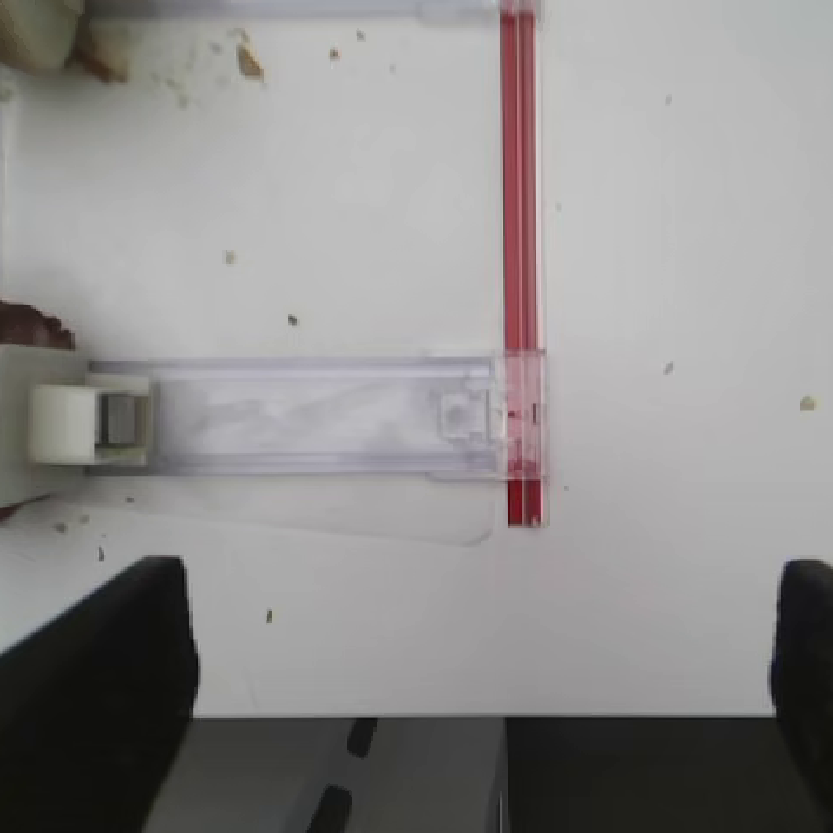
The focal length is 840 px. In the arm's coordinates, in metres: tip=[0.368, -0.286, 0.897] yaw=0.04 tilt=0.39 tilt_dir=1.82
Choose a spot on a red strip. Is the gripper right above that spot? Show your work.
Red strip: pixel (521, 262)
Spot straight below the gripper: (518, 501)
Error right in the image ≈ 0.001 m
Error up in the image ≈ 0.072 m
Image right, in the arm's axes = (cos(yaw), sin(yaw)) = (cos(0.04), sin(0.04)) = (0.999, 0.040)
Image up, in the arm's axes = (-sin(yaw), cos(yaw)) = (-0.040, 0.999)
Move = error right · image right + error up · image up = 0.001 · (0.999, 0.040) + 0.072 · (-0.040, 0.999) = (-0.002, 0.072) m
New position = tip + move = (0.368, -0.286) + (-0.002, 0.072) = (0.366, -0.214) m
Length of the move = √((-0.002)² + 0.072²) = 0.072 m
Lined up (within 0.02 m)? 0.072 ≥ 0.02, so no
